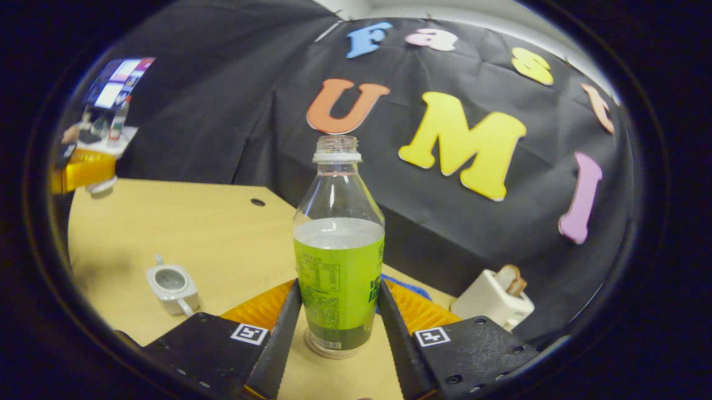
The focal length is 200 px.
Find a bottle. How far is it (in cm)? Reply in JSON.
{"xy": [338, 220], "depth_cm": 10.7}
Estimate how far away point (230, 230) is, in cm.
44.3
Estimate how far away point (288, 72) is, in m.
0.92
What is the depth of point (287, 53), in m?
0.81
